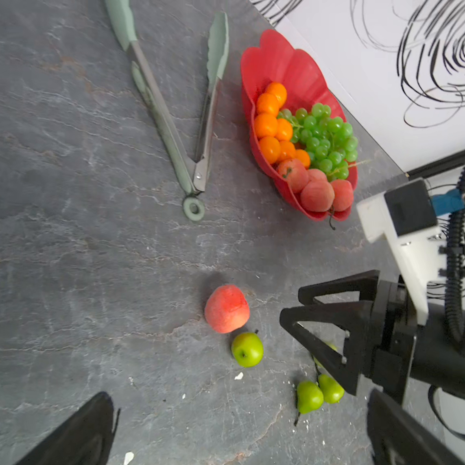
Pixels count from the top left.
To line the gripper up with the red scalloped fruit bowl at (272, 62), it needs to move 49 millimeters to the right.
The fingertips would draw even with the red scalloped fruit bowl after a forward move of 385 millimeters.
